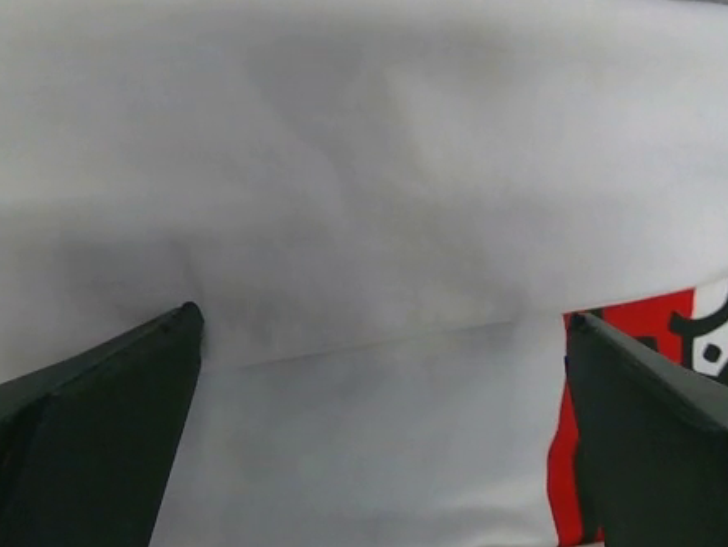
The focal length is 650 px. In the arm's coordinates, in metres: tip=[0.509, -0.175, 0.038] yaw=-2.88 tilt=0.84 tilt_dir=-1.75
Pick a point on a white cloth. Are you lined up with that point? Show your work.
White cloth: at (371, 157)
Spot straight below the gripper: (347, 305)
Error right in the image ≈ 0.006 m
Error up in the image ≈ 0.039 m
Image right, in the arm's axes = (cos(yaw), sin(yaw)) = (cos(-2.88), sin(-2.88)) = (-0.966, -0.259)
Image up, in the arm's axes = (-sin(yaw), cos(yaw)) = (0.259, -0.966)
Move = error right × image right + error up × image up = 0.006 × (-0.966, -0.259) + 0.039 × (0.259, -0.966) = (0.004, -0.039) m
New position = tip + move = (0.509, -0.175) + (0.004, -0.039) = (0.513, -0.214) m
Distance to move = √(0.004² + (-0.039)²) = 0.039 m
Lined up (within 0.02 m)? 0.039 ≥ 0.02, so no
